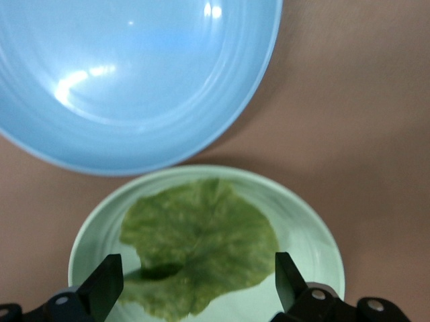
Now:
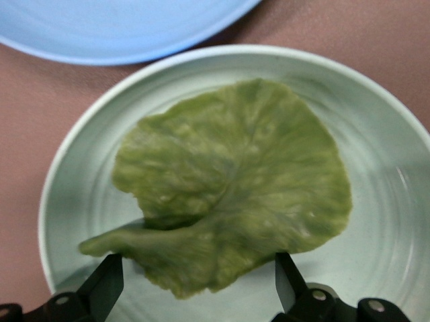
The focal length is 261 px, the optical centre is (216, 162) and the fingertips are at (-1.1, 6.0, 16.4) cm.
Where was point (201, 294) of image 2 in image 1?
[185, 318]
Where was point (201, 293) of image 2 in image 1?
[186, 317]
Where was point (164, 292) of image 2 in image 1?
[160, 320]
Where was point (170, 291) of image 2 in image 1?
[164, 319]
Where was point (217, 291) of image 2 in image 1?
[196, 315]
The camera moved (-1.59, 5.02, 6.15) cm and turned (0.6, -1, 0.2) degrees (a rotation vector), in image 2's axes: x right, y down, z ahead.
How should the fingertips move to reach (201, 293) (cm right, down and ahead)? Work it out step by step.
Same point in image 1: (186, 317)
Lens distortion: small, but the shift is too small to rely on once the turn is undone
Depth ≈ 15.3 cm
Right of the camera = (x - centre x) · depth / focal length = (201 - 216) · 15.3 / 261 = -0.9 cm
Down from the camera = (y - centre y) · depth / focal length = (293 - 162) · 15.3 / 261 = 7.7 cm
Offset = (right, down, depth) - fingertips = (-0.9, 7.7, 15.3) - (-1.1, 6.0, 16.4) = (0.2, 1.7, -1.1) cm
Between the fingers? maybe
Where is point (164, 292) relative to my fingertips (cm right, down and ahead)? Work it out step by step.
Same point in image 1: (160, 320)
Lens distortion: too large to triangulate
Depth ≈ 15.6 cm
Right of the camera ≈ -3.2 cm
Down from the camera ≈ 7.9 cm
Offset = (right, down, depth) - fingertips = (-3.2, 7.9, 15.6) - (-1.1, 6.0, 16.4) = (-2.1, 1.9, -0.8) cm
Between the fingers? maybe
